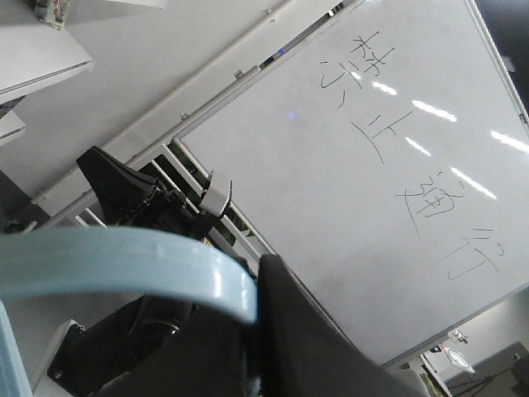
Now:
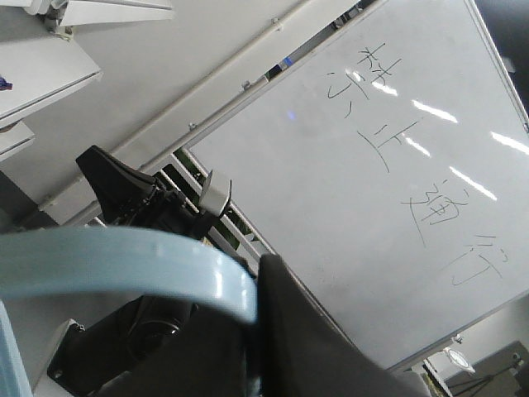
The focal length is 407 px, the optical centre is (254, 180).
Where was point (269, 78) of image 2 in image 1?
[262, 68]
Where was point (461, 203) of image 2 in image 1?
[456, 195]
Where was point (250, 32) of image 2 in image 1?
[244, 23]
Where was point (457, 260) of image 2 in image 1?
[453, 253]
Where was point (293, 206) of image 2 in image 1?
[286, 198]
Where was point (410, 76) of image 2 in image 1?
[404, 65]
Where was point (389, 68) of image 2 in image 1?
[383, 57]
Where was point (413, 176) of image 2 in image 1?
[408, 168]
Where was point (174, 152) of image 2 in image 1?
[168, 145]
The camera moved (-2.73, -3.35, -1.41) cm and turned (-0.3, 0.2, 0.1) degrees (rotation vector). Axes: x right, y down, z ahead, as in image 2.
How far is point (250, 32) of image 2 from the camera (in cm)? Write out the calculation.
In image 1: (244, 23)
Lens distortion: small
Without the rotation = (244, 23) rotated by (0.3, -0.2, -0.1) degrees = (242, 21)
Disparity in y = 21 - 32 = -11 px
Pixels from centre = 21 - 180 = -159 px
Depth = (focal length * move down - pixels from centre * move ahead) / disparity = (407 * (-3.35) - (-159) * (-1.41)) / (-11) = (-1363.45 - 224.19) / (-11) = -1587.64 / (-11) = 144.3 cm
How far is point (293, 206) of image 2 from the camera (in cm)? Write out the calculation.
In image 1: (286, 198)
Lens distortion: small
Without the rotation = (286, 198) rotated by (0.3, -0.2, -0.1) degrees = (285, 196)
Disparity in y = 196 - 206 = -10 px
Pixels from centre = 196 - 180 = 16 px
Depth = (focal length * move down - pixels from centre * move ahead) / disparity = (407 * (-3.35) - 16 * (-1.41)) / (-10) = (-1363.45 - (-22.56)) / (-10) = -1340.89 / (-10) = 134.1 cm
